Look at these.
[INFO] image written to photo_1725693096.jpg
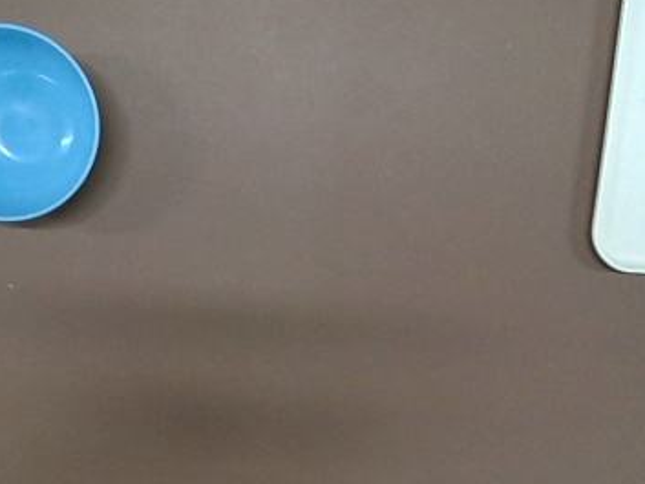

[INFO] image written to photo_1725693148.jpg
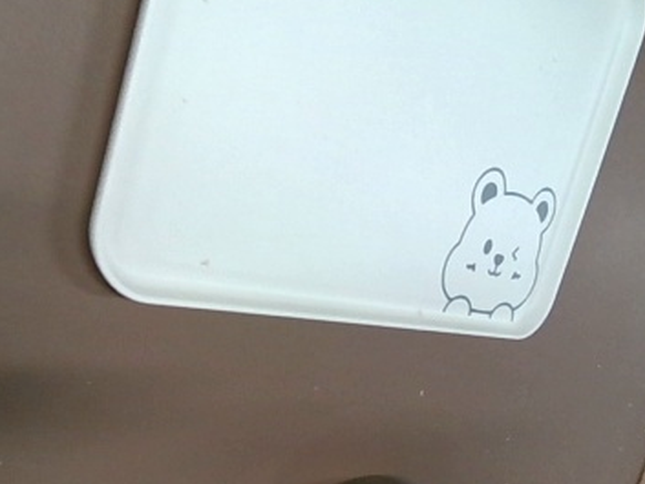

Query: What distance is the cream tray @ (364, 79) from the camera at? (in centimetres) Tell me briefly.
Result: It's about 37.6 centimeters away.
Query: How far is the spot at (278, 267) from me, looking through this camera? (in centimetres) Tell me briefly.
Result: Roughly 36.9 centimeters from the viewpoint.
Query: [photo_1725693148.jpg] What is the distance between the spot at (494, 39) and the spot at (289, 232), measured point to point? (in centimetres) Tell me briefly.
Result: Somewhere around 17.8 centimeters.
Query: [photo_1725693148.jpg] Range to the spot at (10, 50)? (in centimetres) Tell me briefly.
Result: Estimated at 25.6 centimeters.
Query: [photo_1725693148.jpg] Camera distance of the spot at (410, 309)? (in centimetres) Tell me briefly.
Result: Roughly 45.0 centimeters.
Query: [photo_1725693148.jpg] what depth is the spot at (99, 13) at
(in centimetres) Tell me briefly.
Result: Roughly 27.6 centimeters.
